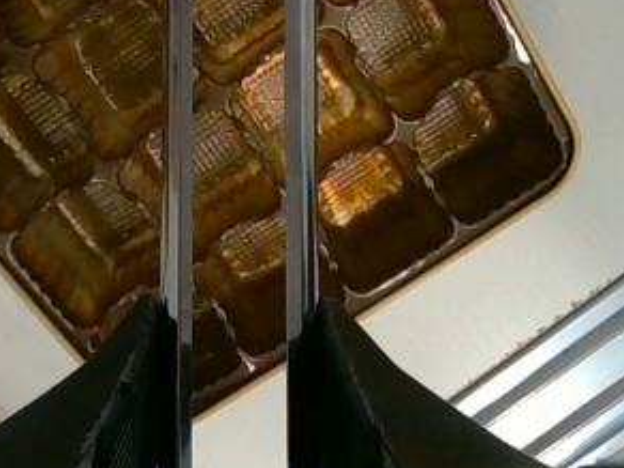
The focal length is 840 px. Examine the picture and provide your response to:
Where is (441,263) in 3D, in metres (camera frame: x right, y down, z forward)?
(0.043, 0.010, 0.287)

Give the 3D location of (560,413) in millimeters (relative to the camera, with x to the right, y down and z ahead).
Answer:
(111, 80, 383)

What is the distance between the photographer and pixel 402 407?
9.7 centimetres

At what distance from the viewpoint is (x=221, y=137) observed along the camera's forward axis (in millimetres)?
291

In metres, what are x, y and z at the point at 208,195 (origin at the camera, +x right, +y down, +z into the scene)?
(-0.037, -0.014, 0.297)

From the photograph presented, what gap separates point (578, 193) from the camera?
34.7 cm

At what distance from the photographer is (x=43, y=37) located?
0.899ft

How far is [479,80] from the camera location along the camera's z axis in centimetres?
30.8

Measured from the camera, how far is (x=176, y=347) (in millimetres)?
130

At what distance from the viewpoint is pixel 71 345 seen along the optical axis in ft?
0.906

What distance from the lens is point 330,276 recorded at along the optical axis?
295mm

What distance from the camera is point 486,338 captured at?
0.364m

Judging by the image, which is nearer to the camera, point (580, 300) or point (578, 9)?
point (578, 9)

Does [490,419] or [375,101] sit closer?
[375,101]

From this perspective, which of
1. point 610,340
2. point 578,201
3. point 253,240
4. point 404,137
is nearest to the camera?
point 404,137

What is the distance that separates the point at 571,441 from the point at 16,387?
0.246 metres

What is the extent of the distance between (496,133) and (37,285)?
6.87 inches

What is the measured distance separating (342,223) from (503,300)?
3.55 inches

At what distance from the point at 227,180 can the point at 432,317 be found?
0.115m

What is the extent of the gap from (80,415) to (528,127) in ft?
0.766

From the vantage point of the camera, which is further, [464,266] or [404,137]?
[464,266]

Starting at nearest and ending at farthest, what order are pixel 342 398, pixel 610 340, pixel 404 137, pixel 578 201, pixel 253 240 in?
pixel 342 398
pixel 404 137
pixel 253 240
pixel 578 201
pixel 610 340
